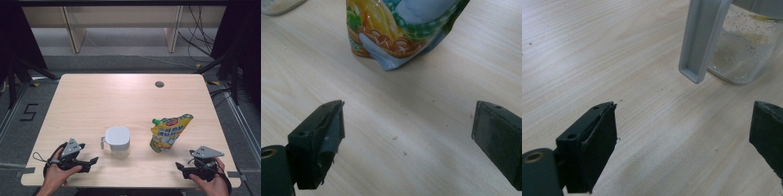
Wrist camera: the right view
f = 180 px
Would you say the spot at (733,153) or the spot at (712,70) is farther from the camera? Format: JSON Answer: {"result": "spot at (712,70)"}
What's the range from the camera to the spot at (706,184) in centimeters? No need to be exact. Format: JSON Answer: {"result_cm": 11}
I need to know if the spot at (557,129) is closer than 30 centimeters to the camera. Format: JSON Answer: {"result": true}
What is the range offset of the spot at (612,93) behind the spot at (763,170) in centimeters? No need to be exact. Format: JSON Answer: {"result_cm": 4}
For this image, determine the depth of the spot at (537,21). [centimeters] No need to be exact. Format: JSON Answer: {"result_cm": 21}
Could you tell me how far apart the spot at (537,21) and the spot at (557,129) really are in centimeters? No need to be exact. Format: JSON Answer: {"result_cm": 14}
